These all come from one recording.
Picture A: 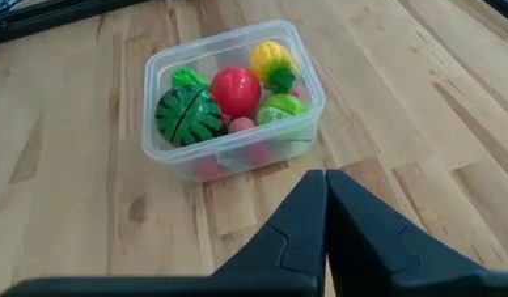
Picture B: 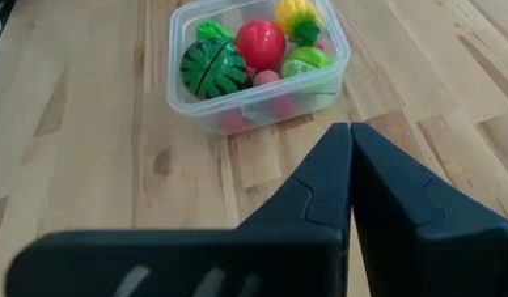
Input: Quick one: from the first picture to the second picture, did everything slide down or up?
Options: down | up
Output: up
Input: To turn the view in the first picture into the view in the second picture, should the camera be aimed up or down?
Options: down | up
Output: down
